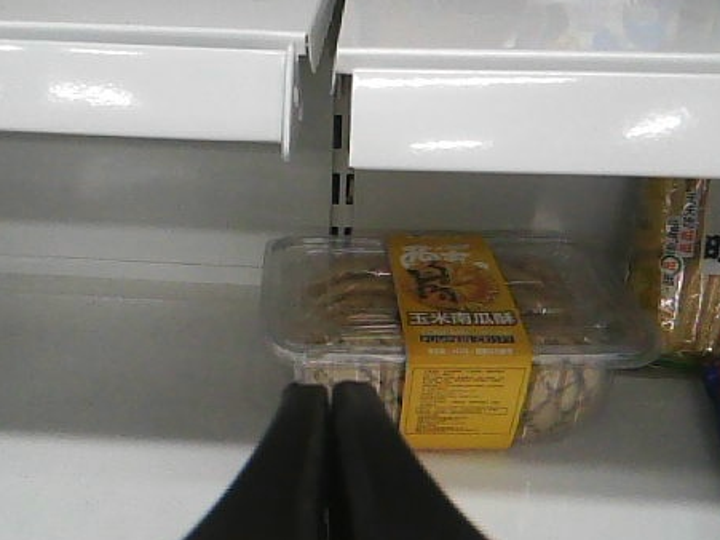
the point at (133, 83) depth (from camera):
24.3 cm
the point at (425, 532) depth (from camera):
7.8 cm
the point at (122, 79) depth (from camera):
24.3 cm
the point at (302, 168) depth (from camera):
63.4 cm
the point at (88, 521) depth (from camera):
45.3 cm
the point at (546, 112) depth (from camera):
22.3 cm
